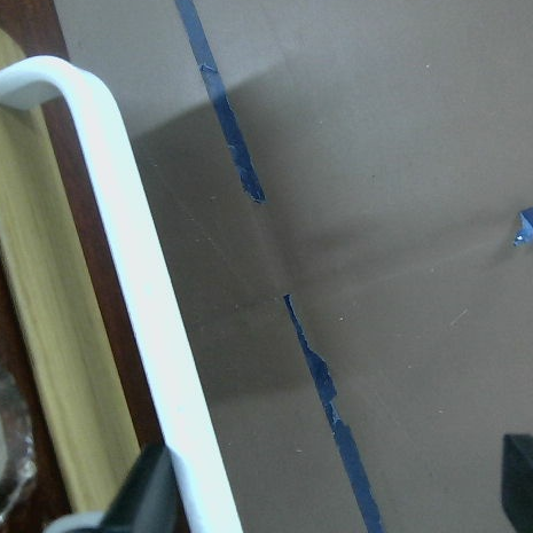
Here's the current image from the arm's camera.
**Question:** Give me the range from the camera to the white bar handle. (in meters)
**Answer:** 0.159

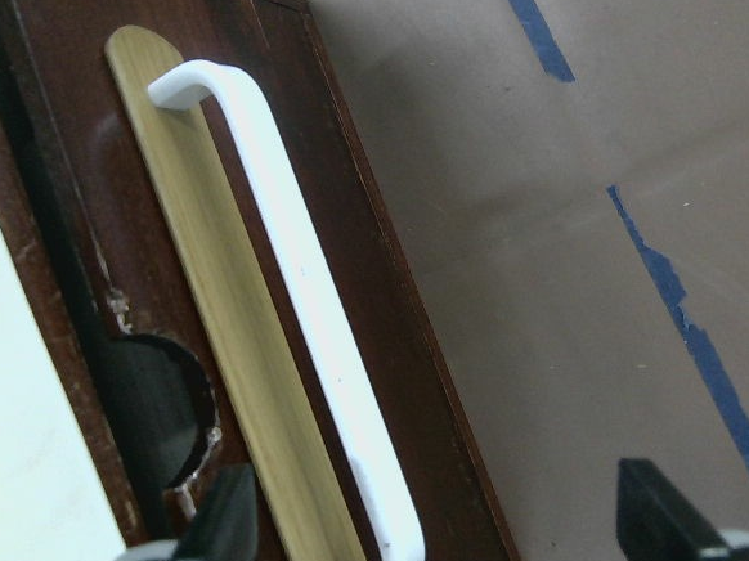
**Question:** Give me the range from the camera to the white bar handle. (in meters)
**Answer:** 0.170

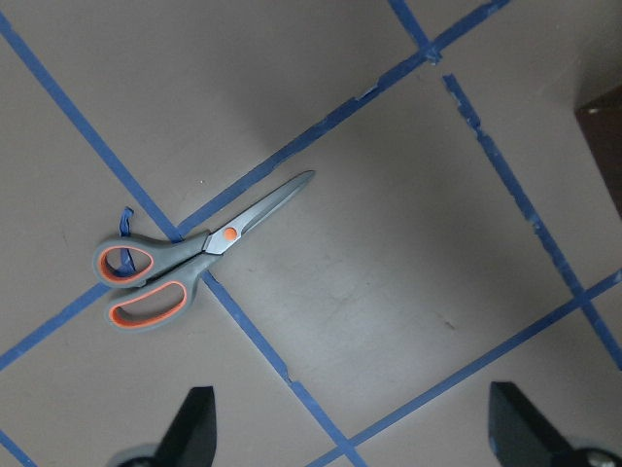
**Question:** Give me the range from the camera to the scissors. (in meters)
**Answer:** 0.325

